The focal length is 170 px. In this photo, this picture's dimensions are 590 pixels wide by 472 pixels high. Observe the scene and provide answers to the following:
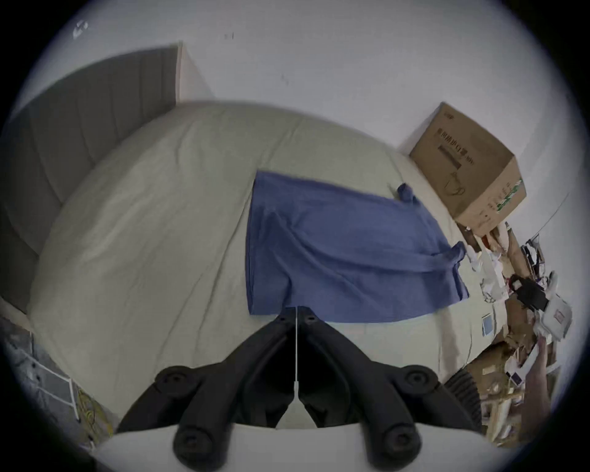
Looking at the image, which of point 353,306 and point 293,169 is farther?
point 293,169

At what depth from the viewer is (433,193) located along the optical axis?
710 mm

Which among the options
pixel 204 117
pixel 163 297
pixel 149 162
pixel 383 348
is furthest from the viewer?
pixel 204 117

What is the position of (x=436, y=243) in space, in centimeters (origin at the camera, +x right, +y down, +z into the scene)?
(45.4, 2.1, 44.1)

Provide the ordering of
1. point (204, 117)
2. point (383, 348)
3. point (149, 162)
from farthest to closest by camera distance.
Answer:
point (204, 117)
point (149, 162)
point (383, 348)

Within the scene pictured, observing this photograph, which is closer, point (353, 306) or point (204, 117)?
point (353, 306)

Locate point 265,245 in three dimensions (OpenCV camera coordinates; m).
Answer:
(-0.049, 0.014, 0.282)

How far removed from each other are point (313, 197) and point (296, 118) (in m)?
0.56

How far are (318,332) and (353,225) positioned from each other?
1.050 feet

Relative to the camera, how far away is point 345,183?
458mm

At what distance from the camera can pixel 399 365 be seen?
0.22 meters

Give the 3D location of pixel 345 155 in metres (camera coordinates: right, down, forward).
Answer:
(0.182, -0.294, 0.574)

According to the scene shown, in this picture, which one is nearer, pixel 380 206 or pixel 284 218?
pixel 284 218

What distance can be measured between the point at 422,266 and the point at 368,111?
0.91 metres

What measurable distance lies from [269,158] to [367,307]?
16.40 inches

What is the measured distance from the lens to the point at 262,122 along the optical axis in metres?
0.58

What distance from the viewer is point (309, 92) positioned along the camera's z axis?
0.72 m

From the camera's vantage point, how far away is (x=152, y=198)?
270mm

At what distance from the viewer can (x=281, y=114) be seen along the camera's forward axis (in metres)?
0.69

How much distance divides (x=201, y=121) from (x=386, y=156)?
84.2 centimetres

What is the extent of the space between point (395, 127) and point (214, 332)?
1.27 metres

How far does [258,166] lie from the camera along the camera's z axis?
0.40 meters

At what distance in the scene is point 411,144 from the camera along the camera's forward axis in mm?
923
